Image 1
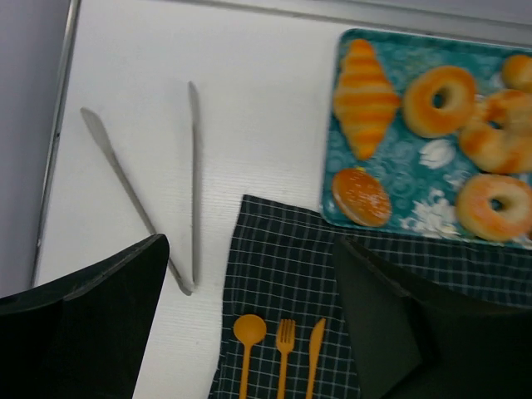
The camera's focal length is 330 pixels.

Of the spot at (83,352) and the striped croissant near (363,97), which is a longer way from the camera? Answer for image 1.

The striped croissant near (363,97)

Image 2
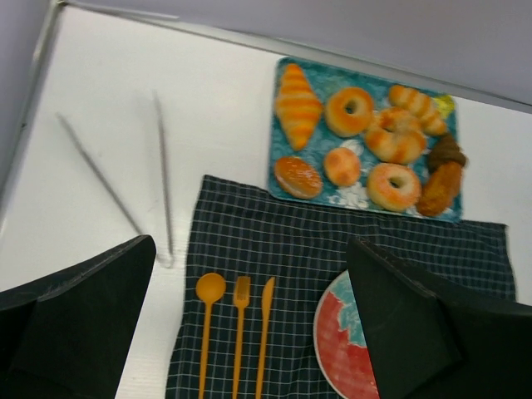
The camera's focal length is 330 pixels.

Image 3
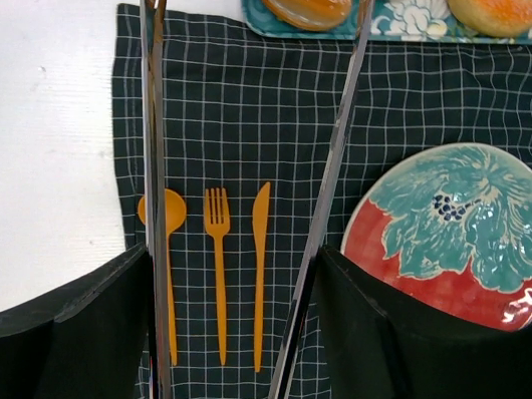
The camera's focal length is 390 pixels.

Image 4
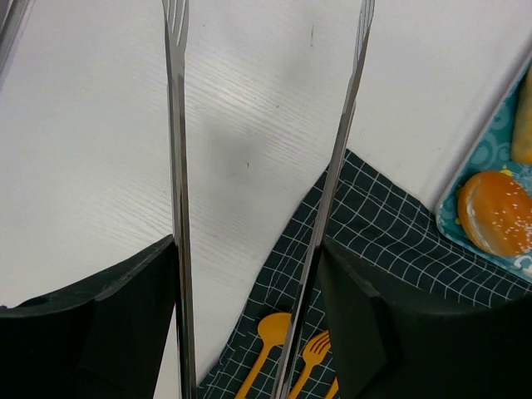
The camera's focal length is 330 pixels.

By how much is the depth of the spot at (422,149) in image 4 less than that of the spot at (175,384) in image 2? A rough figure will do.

16 cm

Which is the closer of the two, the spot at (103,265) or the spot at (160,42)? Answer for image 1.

The spot at (103,265)

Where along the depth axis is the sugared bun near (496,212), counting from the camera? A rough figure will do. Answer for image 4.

26 cm

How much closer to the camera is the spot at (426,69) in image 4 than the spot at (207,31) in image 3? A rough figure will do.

5 cm

